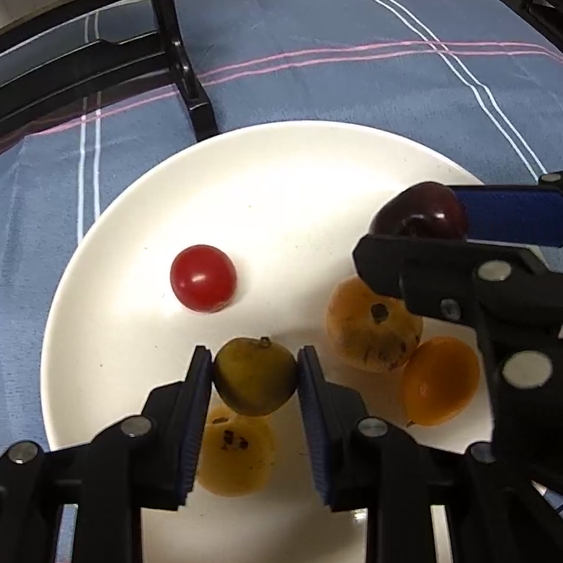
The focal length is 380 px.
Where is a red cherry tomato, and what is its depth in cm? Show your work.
Location: (203, 279)
Edge pixels: (203, 244), (203, 312)
Size in the image = 312 - 244 = 68 px
Actual size: about 3.2 cm
Distance = focal length * actual size / size in the image = 380 * 3.2 / 68 = 17.9 cm
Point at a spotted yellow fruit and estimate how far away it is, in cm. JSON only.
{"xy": [235, 457], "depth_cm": 12.1}
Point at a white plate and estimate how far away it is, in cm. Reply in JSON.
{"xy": [290, 171], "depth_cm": 21.0}
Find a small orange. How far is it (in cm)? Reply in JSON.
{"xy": [440, 389], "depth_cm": 13.4}
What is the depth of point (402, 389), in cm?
14.6
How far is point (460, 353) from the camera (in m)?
0.138
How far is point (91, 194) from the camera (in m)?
0.240
